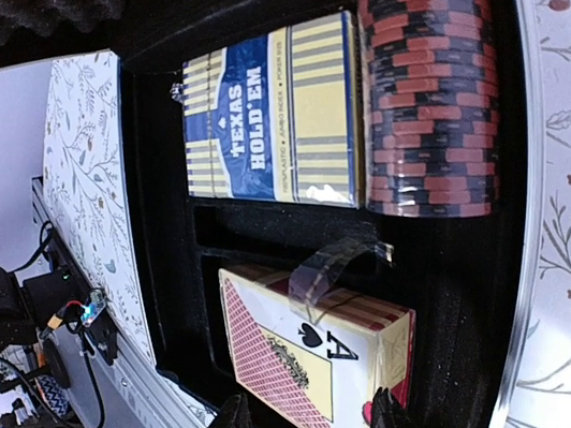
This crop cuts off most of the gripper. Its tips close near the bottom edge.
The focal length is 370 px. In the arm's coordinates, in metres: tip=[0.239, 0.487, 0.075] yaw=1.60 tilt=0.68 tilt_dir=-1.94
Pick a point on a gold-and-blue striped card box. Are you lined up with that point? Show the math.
Gold-and-blue striped card box: pixel (274, 129)
Going straight down, the gripper lands at: (352, 372)
Gap right in the picture ≈ -0.041 m
Gap up in the picture ≈ 0.078 m
Picture right, in the arm's axes = (cos(yaw), sin(yaw)) = (cos(1.60), sin(1.60)) = (-0.029, 1.000)
Picture up, in the arm's axes = (-sin(yaw), cos(yaw)) = (-1.000, -0.029)
Move = gap right · picture right + gap up · picture up = -0.041 · (-0.029, 1.000) + 0.078 · (-1.000, -0.029) = (-0.077, -0.043) m
Target = tip + move = (0.239, 0.487) + (-0.077, -0.043) = (0.162, 0.444) m
Length of the move = √((-0.077)² + (-0.043)²) = 0.088 m
Lined up (within 0.02 m)? 0.088 ≥ 0.02, so no
